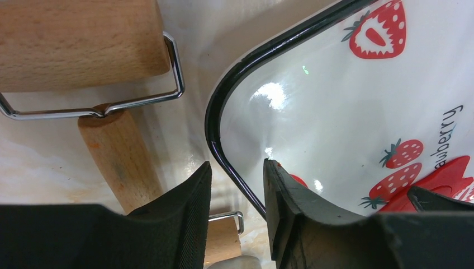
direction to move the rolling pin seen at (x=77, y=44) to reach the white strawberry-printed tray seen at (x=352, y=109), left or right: right
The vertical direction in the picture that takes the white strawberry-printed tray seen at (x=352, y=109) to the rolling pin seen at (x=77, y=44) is up.
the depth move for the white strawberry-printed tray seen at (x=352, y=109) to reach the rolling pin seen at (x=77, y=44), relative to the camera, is closer
